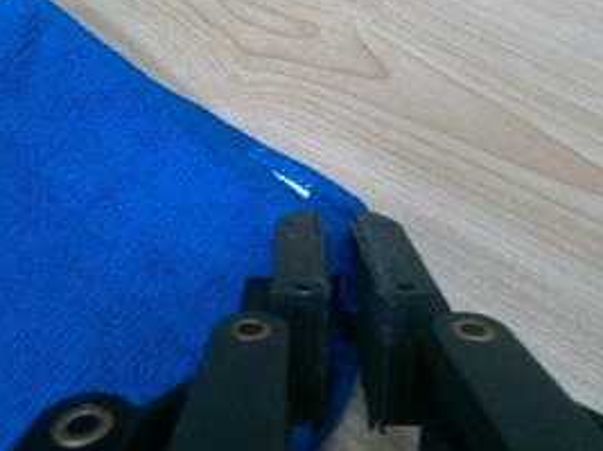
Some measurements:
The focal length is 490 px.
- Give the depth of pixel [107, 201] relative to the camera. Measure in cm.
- 10.0 centimetres.
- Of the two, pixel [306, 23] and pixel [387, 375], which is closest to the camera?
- Pixel [387, 375].
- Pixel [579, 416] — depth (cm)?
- 5.2 centimetres.
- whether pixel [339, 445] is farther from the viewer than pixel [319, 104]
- No.
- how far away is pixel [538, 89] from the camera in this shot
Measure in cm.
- 13.1 centimetres.
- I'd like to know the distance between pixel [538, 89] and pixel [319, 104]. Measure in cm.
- 5.8 centimetres.
